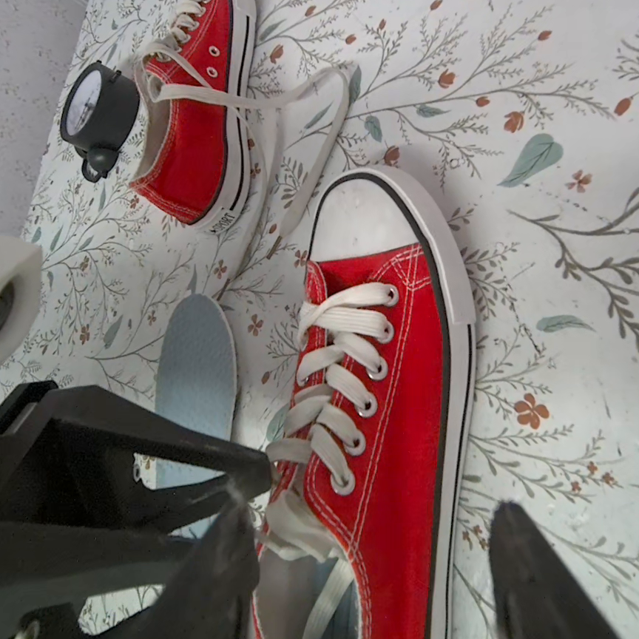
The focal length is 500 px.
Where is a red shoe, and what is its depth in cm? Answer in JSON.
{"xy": [365, 455], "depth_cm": 20.1}
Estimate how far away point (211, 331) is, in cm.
35.2
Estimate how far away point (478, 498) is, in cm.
22.6
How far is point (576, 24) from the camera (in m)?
0.26
